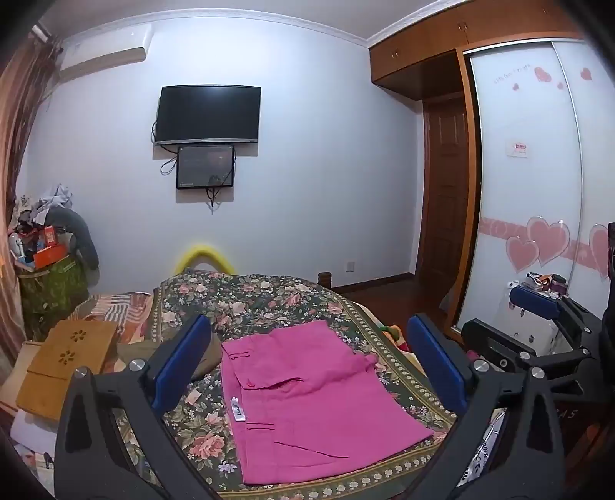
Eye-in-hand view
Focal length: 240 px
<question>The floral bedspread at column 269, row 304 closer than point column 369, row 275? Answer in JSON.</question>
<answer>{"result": true}</answer>
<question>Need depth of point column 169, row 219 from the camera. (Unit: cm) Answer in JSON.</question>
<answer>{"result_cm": 141.6}</answer>
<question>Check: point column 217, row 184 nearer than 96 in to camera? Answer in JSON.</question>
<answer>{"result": true}</answer>
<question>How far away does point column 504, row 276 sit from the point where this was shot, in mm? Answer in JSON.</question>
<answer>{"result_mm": 1008}</answer>
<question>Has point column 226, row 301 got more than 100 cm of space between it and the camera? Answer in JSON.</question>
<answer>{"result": false}</answer>
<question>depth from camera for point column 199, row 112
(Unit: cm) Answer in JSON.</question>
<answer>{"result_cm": 126.0}</answer>
